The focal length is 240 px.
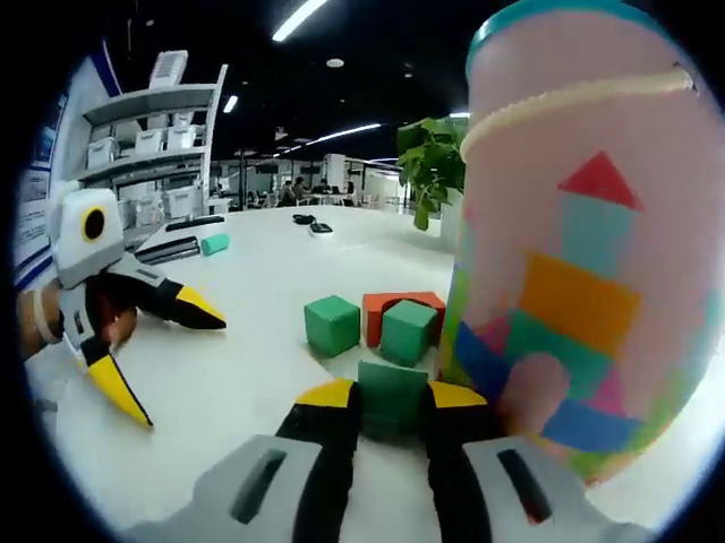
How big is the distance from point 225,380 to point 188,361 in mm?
40

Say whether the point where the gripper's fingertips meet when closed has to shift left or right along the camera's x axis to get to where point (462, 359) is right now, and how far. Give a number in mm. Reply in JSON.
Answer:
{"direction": "right", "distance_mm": 26}

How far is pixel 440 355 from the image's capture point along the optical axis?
0.440 ft

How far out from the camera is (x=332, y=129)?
460.8 centimetres

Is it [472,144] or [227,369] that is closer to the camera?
[472,144]

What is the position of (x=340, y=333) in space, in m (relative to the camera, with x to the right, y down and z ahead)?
(-0.027, 0.037, 0.150)

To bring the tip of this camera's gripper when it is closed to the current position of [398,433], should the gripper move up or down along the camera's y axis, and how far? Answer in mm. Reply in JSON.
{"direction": "down", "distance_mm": 22}

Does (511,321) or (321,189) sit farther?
(321,189)

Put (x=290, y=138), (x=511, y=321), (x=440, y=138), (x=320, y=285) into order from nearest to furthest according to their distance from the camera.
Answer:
(x=511, y=321) < (x=320, y=285) < (x=440, y=138) < (x=290, y=138)

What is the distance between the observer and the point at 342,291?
25.5cm

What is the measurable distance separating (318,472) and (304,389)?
8.0cm

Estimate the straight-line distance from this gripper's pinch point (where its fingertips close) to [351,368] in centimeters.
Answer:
3.5

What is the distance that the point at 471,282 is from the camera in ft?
0.33

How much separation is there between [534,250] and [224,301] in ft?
0.83

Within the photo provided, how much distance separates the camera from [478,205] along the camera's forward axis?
9.3cm

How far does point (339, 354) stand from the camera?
0.507 ft

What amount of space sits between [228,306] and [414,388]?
0.19m

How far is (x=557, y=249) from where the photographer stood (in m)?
0.06

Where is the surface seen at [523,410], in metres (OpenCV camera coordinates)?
(0.053, 0.050, 0.067)

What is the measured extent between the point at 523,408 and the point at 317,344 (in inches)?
5.16

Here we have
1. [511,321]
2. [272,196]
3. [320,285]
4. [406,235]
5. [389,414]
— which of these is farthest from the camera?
[272,196]

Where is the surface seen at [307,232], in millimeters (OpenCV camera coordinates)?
(-185, -108, 560)

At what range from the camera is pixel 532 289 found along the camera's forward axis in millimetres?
66

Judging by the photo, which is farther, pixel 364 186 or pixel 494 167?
pixel 364 186

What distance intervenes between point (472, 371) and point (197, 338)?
19.2 centimetres

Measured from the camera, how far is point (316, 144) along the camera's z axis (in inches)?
194.12

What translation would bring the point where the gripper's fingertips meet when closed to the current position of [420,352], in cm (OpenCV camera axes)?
(1.4, -0.5, 2.4)
